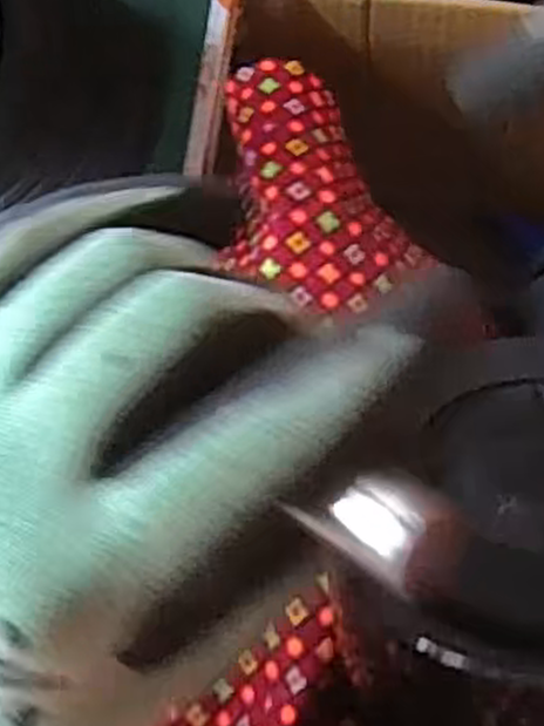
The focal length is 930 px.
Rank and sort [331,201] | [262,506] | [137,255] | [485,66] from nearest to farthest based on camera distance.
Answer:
1. [262,506]
2. [137,255]
3. [485,66]
4. [331,201]

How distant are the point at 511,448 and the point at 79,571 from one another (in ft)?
0.49

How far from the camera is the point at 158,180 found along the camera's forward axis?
19.6 cm

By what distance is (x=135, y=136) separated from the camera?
1.521 ft

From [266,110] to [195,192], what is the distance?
0.629 ft

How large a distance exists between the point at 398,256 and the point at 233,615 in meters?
0.21

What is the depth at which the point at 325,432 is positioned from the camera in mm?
156

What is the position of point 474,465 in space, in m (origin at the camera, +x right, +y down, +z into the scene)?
(0.056, 0.028, 0.266)

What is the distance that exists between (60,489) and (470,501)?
131 mm

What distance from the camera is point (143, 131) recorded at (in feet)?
1.52

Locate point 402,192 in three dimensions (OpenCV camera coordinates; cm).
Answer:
(8.1, -10.5, 57.0)

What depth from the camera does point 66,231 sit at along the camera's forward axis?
7.47 inches

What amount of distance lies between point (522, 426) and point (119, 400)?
15.0cm

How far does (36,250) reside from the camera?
188mm

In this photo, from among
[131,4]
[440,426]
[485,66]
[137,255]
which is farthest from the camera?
[131,4]

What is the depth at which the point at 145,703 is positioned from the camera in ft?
0.64

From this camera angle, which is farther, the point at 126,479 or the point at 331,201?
the point at 331,201

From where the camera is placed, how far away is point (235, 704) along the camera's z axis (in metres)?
0.35

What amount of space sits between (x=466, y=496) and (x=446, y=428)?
2.5 cm

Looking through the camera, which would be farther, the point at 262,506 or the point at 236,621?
the point at 236,621

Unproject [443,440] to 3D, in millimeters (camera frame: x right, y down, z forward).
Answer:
(49, 22, 275)

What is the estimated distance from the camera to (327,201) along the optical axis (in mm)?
360

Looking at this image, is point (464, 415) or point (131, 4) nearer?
point (464, 415)
